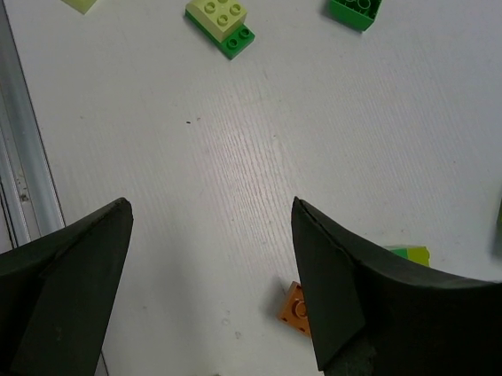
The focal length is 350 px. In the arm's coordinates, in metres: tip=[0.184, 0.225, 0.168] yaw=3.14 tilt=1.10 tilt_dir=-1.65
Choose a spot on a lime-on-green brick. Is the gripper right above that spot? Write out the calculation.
Lime-on-green brick: pixel (216, 10)
Going straight down, the gripper lands at: (191, 224)
Error right in the picture ≈ 0.015 m
Error up in the picture ≈ 0.186 m
Picture right, in the arm's axes = (cos(yaw), sin(yaw)) = (cos(3.14), sin(3.14)) = (-1.000, 0.002)
Picture up, in the arm's axes = (-sin(yaw), cos(yaw)) = (-0.002, -1.000)
Move = error right × picture right + error up × picture up = 0.015 × (-1.000, 0.002) + 0.186 × (-0.002, -1.000) = (-0.015, -0.186) m
Goal = tip + move = (0.184, 0.225) + (-0.015, -0.186) = (0.169, 0.039) m
Distance to move = √((-0.015)² + (-0.186)²) = 0.187 m
Lined up (within 0.02 m)? 0.187 ≥ 0.02, so no
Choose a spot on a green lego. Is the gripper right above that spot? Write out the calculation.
Green lego: pixel (354, 3)
Going straight down, the gripper lands at: (191, 224)
Error right in the picture ≈ 0.153 m
Error up in the picture ≈ 0.217 m
Picture right, in the arm's axes = (cos(yaw), sin(yaw)) = (cos(3.14), sin(3.14)) = (-1.000, 0.002)
Picture up, in the arm's axes = (-sin(yaw), cos(yaw)) = (-0.002, -1.000)
Move = error right × picture right + error up × picture up = 0.153 × (-1.000, 0.002) + 0.217 × (-0.002, -1.000) = (-0.153, -0.217) m
Goal = tip + move = (0.184, 0.225) + (-0.153, -0.217) = (0.031, 0.008) m
Distance to move = √((-0.153)² + (-0.217)²) = 0.266 m
Lined up (within 0.02 m)? 0.266 ≥ 0.02, so no
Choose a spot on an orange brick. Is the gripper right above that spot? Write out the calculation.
Orange brick: pixel (293, 314)
Going straight down, the gripper lands at: (191, 224)
Error right in the picture ≈ 0.080 m
Error up in the picture ≈ -0.071 m
Picture right, in the arm's axes = (cos(yaw), sin(yaw)) = (cos(3.14), sin(3.14)) = (-1.000, 0.002)
Picture up, in the arm's axes = (-sin(yaw), cos(yaw)) = (-0.002, -1.000)
Move = error right × picture right + error up × picture up = 0.080 × (-1.000, 0.002) + (-0.071) × (-0.002, -1.000) = (-0.080, 0.071) m
Goal = tip + move = (0.184, 0.225) + (-0.080, 0.071) = (0.104, 0.296) m
Distance to move = √((-0.080)² + 0.071²) = 0.107 m
Lined up (within 0.02 m)? 0.107 ≥ 0.02, so no
